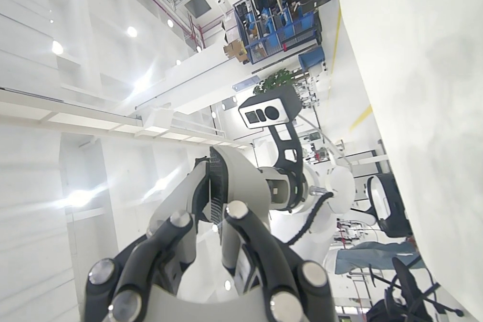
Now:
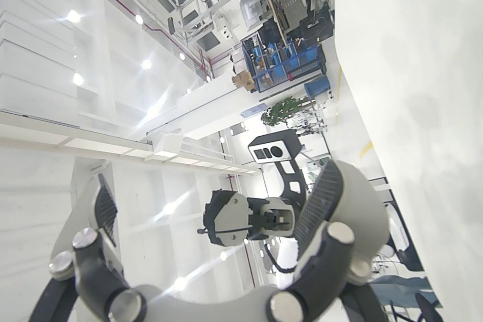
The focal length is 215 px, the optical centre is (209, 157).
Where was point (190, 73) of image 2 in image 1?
[179, 43]
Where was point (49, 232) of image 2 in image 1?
[41, 209]
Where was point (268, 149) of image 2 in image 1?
[262, 111]
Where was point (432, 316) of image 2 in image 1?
[405, 277]
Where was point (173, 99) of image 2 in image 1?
[162, 71]
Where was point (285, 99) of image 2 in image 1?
[278, 71]
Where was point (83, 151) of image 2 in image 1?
[69, 126]
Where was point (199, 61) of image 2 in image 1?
[189, 29]
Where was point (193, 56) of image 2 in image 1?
[182, 23]
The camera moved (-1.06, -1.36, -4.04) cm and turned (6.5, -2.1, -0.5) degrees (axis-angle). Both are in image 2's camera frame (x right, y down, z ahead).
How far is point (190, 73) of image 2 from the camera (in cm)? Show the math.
Same point in image 1: (179, 43)
Lens distortion: small
With the camera's turn undone = (179, 43) rotated by (-6.5, 2.1, 0.5) degrees = (189, 73)
Shift in x = 189 - 190 = -1 px, too small to triangulate
Depth: about 697.0 cm
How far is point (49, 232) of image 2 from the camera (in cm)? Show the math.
Same point in image 1: (41, 209)
Lens distortion: small
With the camera's turn undone = (41, 209) rotated by (-6.5, 2.1, 0.5) degrees = (47, 232)
Shift in x = 47 - 49 = -2 px, too small to triangulate
Depth: about 398.1 cm
